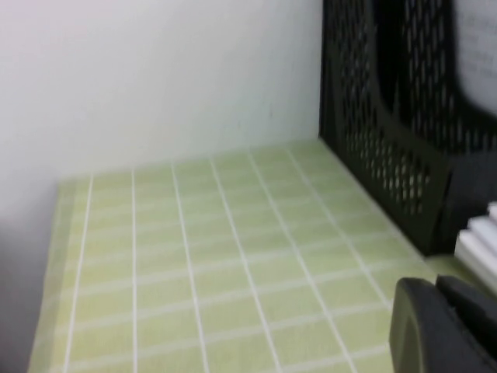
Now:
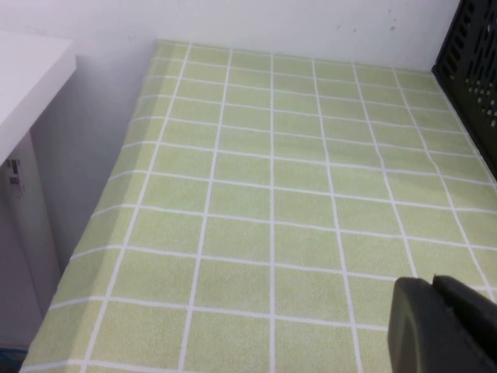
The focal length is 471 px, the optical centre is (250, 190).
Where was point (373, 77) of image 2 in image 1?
[269, 158]
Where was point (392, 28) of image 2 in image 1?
[271, 112]
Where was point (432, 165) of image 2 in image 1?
[337, 230]
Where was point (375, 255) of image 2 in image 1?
[305, 342]
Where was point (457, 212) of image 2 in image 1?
[369, 271]
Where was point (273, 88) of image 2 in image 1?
[179, 197]
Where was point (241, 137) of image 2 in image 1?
[158, 259]
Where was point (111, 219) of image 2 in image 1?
out of view
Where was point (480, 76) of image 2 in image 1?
[355, 137]
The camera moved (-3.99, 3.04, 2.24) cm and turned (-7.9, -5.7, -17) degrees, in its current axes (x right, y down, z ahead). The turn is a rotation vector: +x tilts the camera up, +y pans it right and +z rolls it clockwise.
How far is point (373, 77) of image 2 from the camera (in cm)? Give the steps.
Same point in image 1: (269, 158)
Lens distortion: small
Corrected for the turn = (269, 158) rotated by (7.9, 5.7, 17) degrees = (335, 106)
Disparity in x = 335 − 373 = -38 px
Pixels from centre = 335 − 250 = 85 px
Depth = (focal length × move right − pixels from centre × move ahead) ÷ disparity = (471 × (-3.99) − 85 × 2.24) ÷ (-38) = (-1879.29 − 190.4) ÷ (-38) = -2069.69 ÷ (-38) = 54.5 cm
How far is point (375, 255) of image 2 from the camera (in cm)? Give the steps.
Same point in image 1: (305, 342)
Lens distortion: small
Corrected for the turn = (305, 342) rotated by (7.9, 5.7, 17) degrees = (313, 291)
Disparity in x = 313 − 375 = -62 px
Pixels from centre = 313 − 250 = 63 px
Depth = (focal length × move right − pixels from centre × move ahead) ÷ disparity = (471 × (-3.99) − 63 × 2.24) ÷ (-62) = (-1879.29 − 141.12) ÷ (-62) = -2020.41 ÷ (-62) = 32.6 cm
